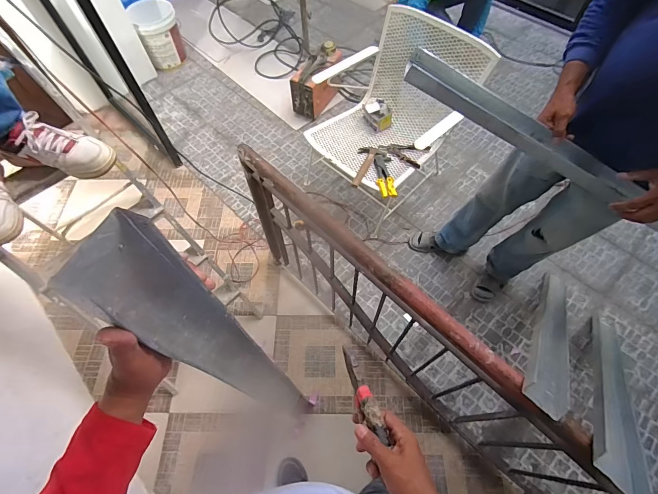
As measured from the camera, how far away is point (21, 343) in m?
1.35

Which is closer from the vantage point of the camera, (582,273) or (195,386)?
(195,386)

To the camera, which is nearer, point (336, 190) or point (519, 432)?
point (519, 432)

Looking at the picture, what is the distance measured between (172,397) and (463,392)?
1.26m

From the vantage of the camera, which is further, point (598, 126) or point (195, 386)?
point (195, 386)

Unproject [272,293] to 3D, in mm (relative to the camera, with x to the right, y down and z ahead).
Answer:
(-282, 232, 1718)

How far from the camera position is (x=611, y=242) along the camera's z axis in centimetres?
181.2

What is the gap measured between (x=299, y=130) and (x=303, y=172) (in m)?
0.37

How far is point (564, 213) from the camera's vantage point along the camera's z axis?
1.07 m

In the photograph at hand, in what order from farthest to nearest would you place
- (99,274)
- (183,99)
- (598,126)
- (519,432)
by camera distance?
1. (183,99)
2. (519,432)
3. (598,126)
4. (99,274)

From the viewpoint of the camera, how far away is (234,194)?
203.7 centimetres

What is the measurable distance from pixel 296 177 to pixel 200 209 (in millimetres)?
595

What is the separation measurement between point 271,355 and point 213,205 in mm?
972

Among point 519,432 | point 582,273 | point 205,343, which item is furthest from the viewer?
point 582,273

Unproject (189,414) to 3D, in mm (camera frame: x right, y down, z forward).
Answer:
(-592, 713, 1454)

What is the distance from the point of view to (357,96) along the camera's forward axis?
2.36 meters

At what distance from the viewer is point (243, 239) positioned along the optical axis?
1842 mm

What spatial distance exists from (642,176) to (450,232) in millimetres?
894

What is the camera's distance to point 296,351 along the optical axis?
1.57 m

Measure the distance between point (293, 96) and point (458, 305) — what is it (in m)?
1.63

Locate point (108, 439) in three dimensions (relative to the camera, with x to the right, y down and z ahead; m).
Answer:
(-0.211, 0.184, 0.327)

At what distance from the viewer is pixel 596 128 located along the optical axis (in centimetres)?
80.8

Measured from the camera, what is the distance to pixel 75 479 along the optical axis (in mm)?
309
